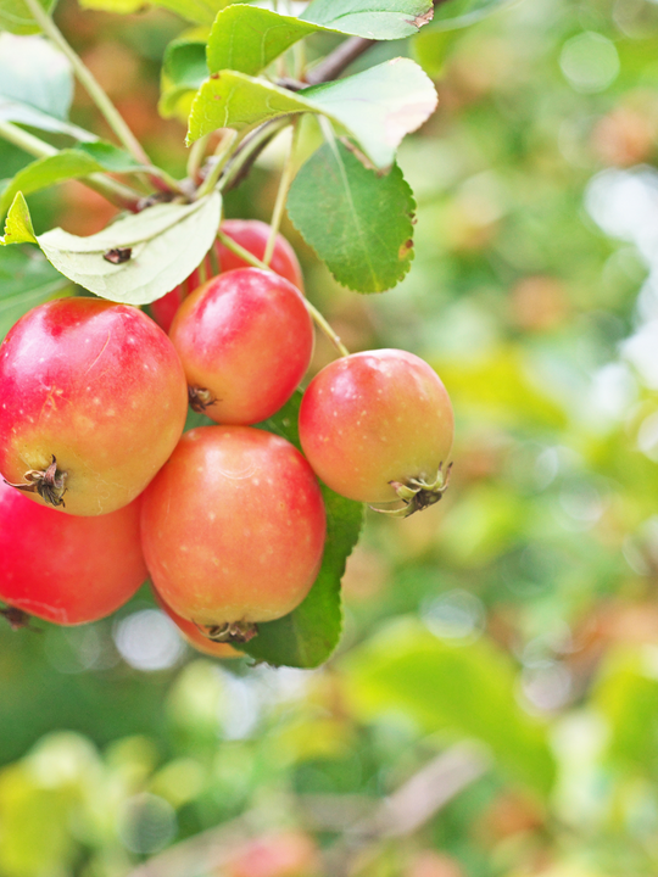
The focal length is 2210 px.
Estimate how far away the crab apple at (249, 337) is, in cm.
35.2
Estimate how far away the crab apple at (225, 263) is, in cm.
38.4
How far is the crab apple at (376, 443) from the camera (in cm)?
34.7
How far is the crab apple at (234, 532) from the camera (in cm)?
34.7
